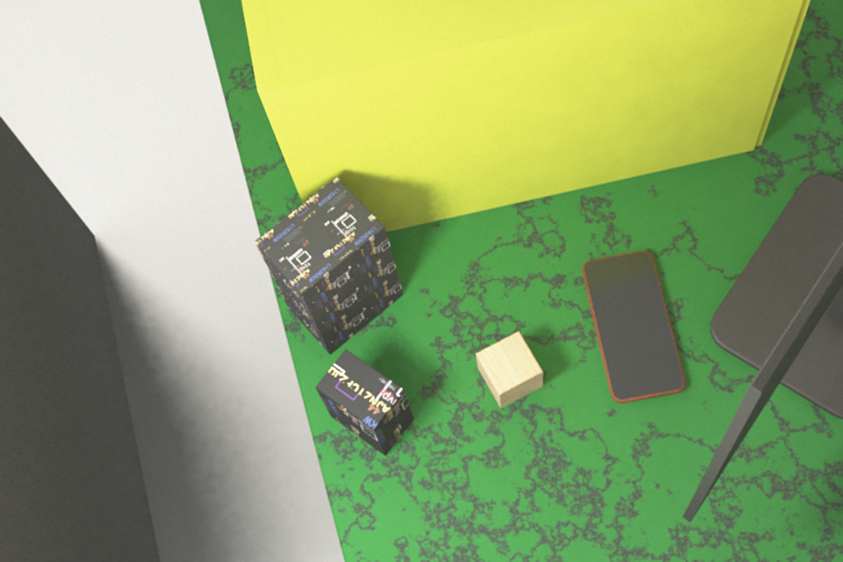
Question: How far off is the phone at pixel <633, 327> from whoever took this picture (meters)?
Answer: 1.24

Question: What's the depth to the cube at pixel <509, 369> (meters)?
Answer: 1.19

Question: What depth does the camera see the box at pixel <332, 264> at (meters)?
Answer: 1.12

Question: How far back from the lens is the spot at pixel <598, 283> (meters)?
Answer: 1.26

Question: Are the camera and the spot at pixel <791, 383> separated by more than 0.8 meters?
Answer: yes

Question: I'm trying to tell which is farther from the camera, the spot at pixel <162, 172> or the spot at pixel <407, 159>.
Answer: spot at pixel <162, 172>

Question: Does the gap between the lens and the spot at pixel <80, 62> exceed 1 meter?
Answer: yes

